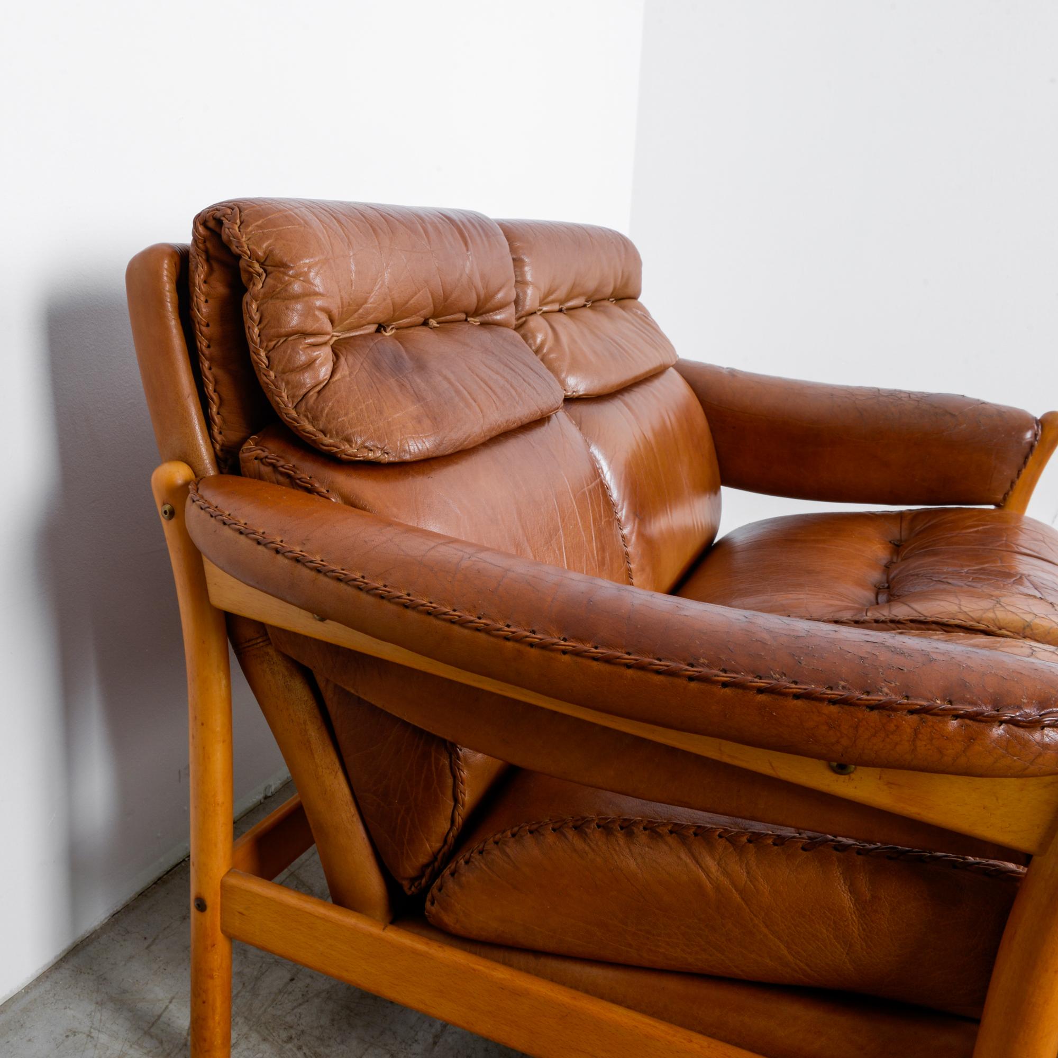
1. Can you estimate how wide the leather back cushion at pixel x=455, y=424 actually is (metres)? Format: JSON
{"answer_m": 0.589}
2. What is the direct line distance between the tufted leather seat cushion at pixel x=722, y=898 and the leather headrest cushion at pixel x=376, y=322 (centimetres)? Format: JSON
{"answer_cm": 65.2}
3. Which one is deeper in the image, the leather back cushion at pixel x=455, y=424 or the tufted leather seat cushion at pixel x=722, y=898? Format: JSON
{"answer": "leather back cushion"}
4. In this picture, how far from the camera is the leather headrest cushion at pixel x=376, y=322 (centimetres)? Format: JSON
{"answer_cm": 143.8}
